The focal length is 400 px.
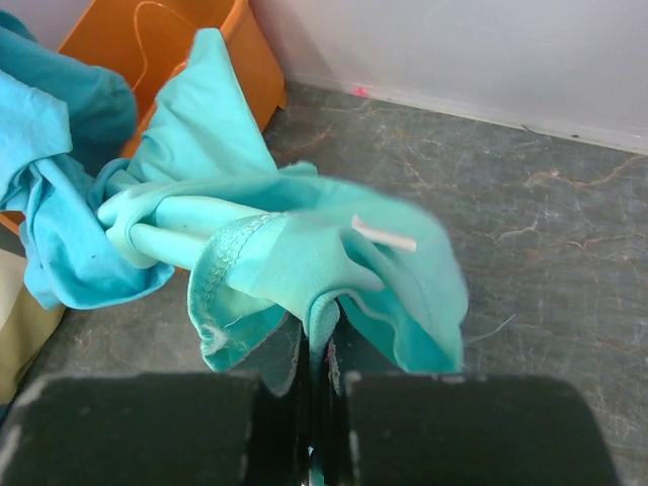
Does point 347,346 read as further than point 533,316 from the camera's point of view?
No

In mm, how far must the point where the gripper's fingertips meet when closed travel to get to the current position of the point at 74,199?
249

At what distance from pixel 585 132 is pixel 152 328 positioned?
564mm

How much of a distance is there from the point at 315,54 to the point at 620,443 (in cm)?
52.8

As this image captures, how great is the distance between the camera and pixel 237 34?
0.437 m

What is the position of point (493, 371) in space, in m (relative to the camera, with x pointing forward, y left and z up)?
(0.367, -0.160, -0.119)

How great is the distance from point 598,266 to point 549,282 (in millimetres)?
45

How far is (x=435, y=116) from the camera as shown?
483 mm

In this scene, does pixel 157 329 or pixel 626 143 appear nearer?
pixel 626 143

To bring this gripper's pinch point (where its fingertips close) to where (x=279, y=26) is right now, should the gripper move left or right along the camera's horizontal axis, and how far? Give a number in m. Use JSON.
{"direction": "left", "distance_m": 0.053}

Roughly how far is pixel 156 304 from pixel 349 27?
1.399 ft

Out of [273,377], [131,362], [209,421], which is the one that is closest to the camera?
[209,421]

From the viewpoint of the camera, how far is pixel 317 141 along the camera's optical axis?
0.535m

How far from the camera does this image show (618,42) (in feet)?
1.039

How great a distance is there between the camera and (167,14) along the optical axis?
0.587m

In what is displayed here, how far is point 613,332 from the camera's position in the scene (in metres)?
0.345

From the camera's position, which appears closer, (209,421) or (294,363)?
(209,421)

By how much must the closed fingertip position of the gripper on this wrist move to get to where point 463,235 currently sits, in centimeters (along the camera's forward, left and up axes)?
(27.2, -15.2, 3.0)

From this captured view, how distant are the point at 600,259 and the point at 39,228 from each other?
491 mm

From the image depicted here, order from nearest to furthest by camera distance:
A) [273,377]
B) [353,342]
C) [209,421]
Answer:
[209,421] < [273,377] < [353,342]

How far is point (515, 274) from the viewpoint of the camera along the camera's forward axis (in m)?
0.390

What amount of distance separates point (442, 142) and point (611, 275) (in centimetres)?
22.2

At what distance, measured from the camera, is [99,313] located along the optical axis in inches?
22.28

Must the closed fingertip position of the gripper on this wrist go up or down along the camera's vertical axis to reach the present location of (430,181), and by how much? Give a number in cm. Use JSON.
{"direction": "up", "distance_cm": 9.2}

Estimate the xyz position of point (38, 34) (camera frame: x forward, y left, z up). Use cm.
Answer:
(57.7, 41.7, 30.7)

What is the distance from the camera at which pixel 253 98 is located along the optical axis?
501mm

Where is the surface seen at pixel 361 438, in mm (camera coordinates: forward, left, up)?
(33, -3, -16)
